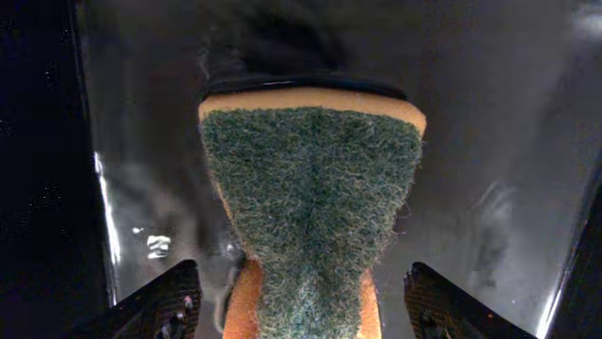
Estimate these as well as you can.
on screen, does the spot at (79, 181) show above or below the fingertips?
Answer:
above
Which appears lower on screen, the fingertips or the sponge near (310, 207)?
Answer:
the fingertips
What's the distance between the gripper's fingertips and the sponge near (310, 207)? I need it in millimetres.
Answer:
25 mm
